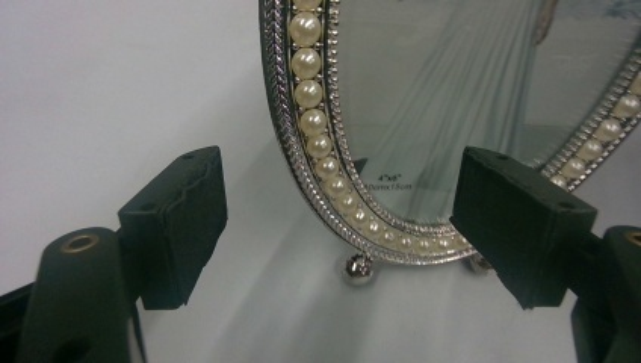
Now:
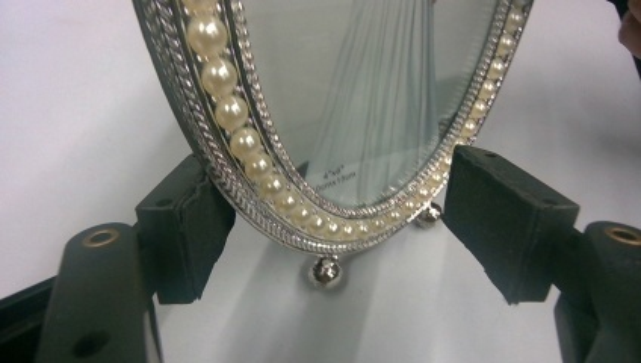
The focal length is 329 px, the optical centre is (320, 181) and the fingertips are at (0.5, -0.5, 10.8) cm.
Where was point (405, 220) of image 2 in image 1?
[455, 253]
